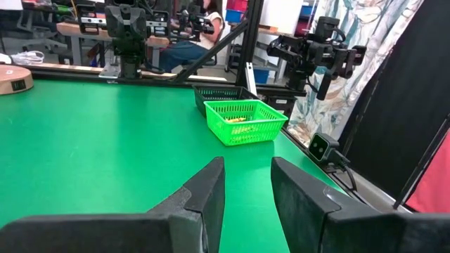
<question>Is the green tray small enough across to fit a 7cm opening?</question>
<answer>no</answer>
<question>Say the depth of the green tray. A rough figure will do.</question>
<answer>approximately 47cm</answer>
